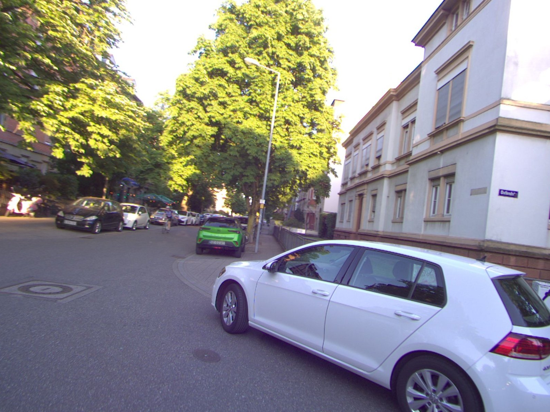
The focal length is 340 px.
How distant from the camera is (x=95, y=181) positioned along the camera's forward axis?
26121 millimetres

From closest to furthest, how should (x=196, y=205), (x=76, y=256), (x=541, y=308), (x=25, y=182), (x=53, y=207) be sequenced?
(x=541, y=308)
(x=76, y=256)
(x=25, y=182)
(x=53, y=207)
(x=196, y=205)

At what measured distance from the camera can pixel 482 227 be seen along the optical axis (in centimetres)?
1019

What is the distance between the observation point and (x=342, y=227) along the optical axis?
1236 inches

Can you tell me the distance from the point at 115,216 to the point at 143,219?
12.0 feet

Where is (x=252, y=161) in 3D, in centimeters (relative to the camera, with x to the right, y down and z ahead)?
(-119, -226, 1797)

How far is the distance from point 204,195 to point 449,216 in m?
45.2

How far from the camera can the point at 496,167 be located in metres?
10.0

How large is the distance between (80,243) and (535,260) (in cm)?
1466

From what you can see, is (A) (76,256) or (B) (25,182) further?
(B) (25,182)

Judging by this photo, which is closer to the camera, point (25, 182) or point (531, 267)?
point (531, 267)

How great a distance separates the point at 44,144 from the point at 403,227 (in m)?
30.1

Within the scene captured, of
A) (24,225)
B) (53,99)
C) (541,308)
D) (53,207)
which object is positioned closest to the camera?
(541,308)

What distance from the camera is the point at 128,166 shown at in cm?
2706

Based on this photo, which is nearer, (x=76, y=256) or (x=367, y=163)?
(x=76, y=256)

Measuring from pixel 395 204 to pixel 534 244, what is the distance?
30.7ft

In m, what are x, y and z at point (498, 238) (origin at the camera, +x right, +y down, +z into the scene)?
(6.63, 0.93, 9.95)

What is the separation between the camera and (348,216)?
93.6ft

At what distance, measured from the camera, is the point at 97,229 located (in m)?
15.5

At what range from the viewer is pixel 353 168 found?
28.4m

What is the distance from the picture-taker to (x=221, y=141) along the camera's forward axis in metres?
22.2

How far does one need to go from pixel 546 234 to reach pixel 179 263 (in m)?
11.1

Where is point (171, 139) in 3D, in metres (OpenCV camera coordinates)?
(-5.73, -3.54, 18.94)
